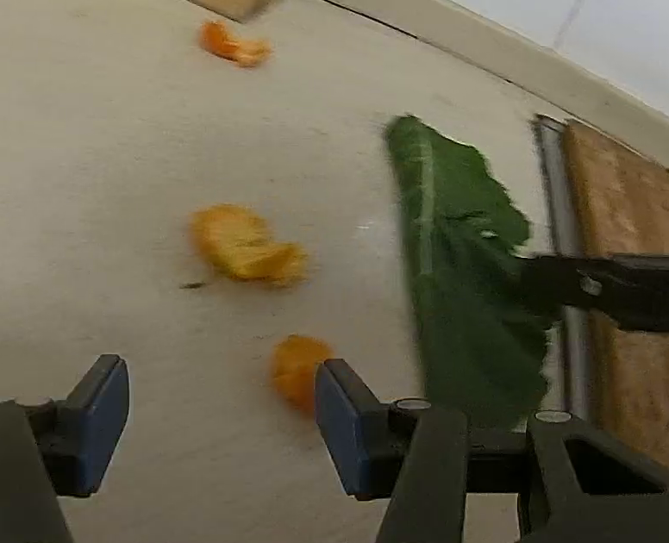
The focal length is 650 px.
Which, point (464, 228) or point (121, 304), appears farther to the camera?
point (464, 228)

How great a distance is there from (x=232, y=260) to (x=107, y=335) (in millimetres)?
59

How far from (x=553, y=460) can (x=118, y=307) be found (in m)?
0.19

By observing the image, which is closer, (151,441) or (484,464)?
(484,464)

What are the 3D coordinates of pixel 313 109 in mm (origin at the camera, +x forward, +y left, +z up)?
(380, 12, 97)

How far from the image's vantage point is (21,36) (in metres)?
0.33

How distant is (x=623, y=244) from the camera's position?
36.7cm

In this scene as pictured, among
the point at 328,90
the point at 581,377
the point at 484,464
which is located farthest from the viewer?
the point at 328,90

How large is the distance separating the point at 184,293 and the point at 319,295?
60mm

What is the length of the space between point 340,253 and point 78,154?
0.435 ft

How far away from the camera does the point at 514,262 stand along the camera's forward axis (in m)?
0.34

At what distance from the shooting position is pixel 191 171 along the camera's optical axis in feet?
0.99

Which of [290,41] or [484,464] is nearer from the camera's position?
[484,464]

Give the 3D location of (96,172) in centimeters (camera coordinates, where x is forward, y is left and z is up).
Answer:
(27.8, 10.9, 4.5)

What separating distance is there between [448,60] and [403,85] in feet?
0.30

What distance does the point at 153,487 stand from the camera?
0.641 ft

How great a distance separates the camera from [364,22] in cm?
50.5

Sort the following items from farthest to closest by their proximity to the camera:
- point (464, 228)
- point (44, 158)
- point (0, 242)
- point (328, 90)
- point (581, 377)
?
point (328, 90) → point (464, 228) → point (581, 377) → point (44, 158) → point (0, 242)

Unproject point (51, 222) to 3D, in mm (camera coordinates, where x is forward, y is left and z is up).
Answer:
(249, 117, 20)

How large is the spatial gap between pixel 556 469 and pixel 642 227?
35.8 cm

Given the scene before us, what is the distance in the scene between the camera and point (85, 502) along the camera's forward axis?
0.596 feet

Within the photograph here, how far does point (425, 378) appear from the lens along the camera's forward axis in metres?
0.26

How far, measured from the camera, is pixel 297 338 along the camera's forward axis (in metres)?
0.24
